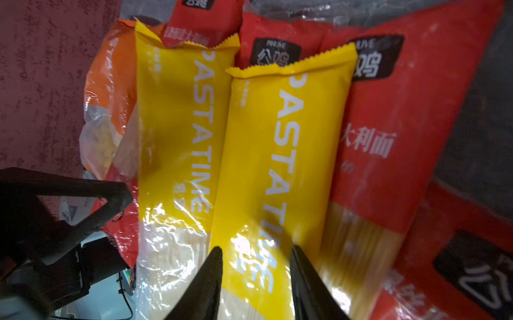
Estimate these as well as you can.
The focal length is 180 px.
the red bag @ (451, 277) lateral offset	Right by 9.4 cm
